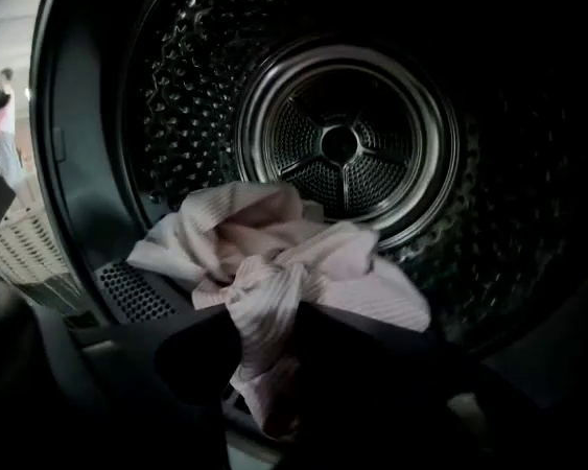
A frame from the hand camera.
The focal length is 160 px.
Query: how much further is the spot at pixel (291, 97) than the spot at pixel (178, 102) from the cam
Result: approx. 0.137 m
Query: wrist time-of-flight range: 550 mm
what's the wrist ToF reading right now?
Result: 550 mm
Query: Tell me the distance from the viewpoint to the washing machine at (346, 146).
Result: approx. 0.358 m
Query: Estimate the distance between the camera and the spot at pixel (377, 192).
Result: approx. 0.385 m
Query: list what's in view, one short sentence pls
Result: A pale pink striped cloth item held by dark gripper fingers in a metal machine drum, with part of a woven basket at the left.
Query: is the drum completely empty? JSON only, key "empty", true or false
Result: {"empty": false}
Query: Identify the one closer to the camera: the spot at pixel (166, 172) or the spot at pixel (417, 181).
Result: the spot at pixel (166, 172)
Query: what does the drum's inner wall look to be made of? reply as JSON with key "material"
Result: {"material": "metal"}
